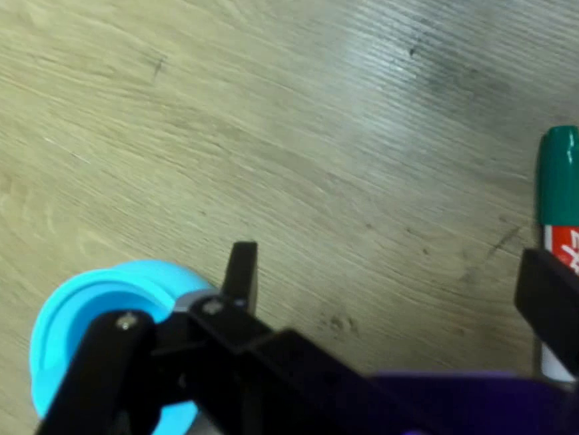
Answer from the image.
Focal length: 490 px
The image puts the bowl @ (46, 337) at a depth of eleven inches.
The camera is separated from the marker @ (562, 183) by ten inches.
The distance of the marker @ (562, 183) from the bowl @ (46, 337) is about eleven inches.
